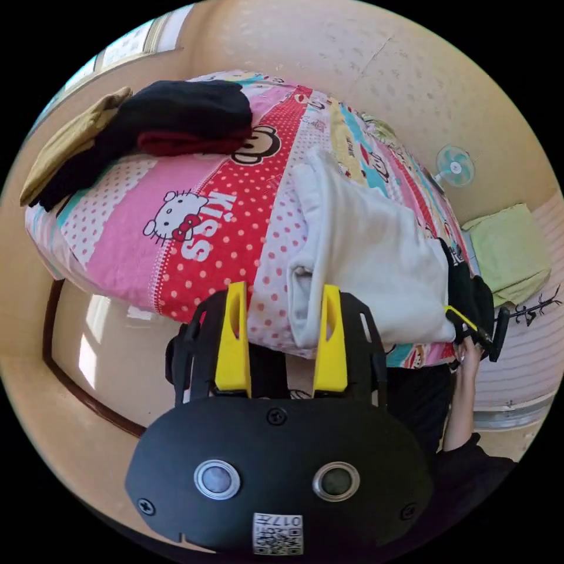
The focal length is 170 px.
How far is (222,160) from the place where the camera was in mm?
255

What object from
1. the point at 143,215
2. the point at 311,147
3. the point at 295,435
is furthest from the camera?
the point at 311,147

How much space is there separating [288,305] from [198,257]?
0.422 ft

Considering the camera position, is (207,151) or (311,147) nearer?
(207,151)

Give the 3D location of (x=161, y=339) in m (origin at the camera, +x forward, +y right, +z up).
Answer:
(0.716, -0.646, -0.273)

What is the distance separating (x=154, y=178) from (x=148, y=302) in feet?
0.679

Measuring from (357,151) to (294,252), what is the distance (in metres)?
0.601

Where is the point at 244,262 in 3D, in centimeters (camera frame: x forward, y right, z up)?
(20.3, -4.9, 3.2)

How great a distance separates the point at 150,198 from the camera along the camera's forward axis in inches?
7.05

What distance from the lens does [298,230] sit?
0.244 m

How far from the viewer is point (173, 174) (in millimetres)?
207

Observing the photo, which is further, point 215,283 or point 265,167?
point 265,167

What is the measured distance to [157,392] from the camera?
2.073 ft

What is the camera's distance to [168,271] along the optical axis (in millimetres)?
175

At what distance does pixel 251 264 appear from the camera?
205 mm

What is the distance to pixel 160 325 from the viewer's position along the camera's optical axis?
2.396 ft

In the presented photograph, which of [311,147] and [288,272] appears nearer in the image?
[288,272]

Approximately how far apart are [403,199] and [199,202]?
71.5 centimetres

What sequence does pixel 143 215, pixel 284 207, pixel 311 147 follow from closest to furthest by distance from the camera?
pixel 143 215 → pixel 284 207 → pixel 311 147

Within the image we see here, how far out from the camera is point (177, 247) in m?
0.180

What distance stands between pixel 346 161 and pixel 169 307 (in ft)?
1.924

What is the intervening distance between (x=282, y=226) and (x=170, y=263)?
6.42 inches

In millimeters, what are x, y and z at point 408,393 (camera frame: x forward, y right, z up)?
(404, 428, -361)
